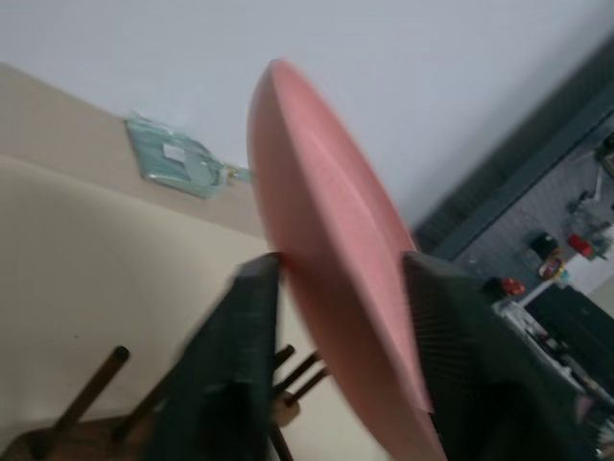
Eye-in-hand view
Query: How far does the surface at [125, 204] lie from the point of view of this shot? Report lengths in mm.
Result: Around 400 mm
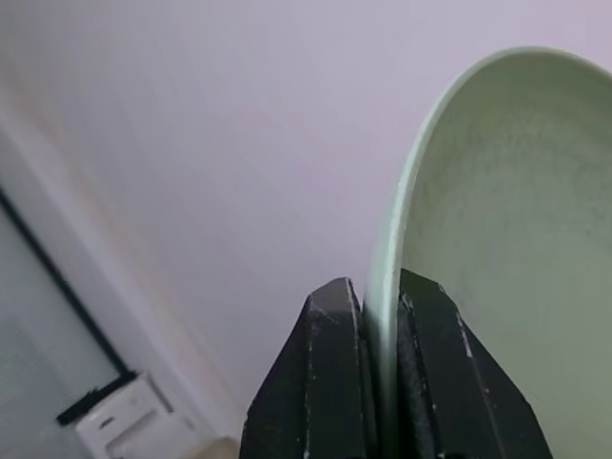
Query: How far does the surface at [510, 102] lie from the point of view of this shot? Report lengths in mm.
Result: Around 142 mm
